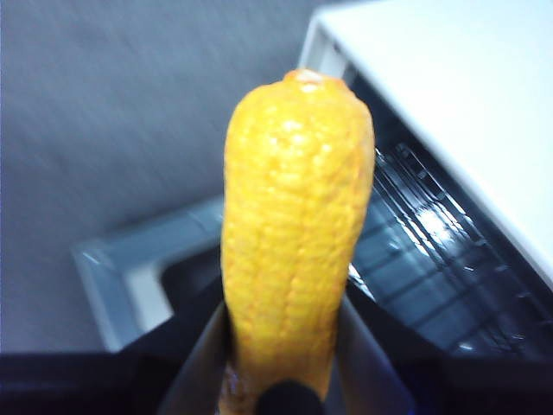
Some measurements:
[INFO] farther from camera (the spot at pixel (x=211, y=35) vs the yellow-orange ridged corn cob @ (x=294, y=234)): The spot at pixel (x=211, y=35)
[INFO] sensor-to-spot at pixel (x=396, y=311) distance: 31.6 cm
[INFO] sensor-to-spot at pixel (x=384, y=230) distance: 35.7 cm
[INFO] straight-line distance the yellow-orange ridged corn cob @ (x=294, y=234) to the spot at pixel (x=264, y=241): 0.7 cm
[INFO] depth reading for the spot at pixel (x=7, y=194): 32.8 cm
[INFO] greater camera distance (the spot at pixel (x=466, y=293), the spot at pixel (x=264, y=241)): The spot at pixel (x=466, y=293)
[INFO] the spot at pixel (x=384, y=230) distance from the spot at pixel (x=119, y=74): 32.4 cm
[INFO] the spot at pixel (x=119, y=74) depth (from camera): 42.5 cm
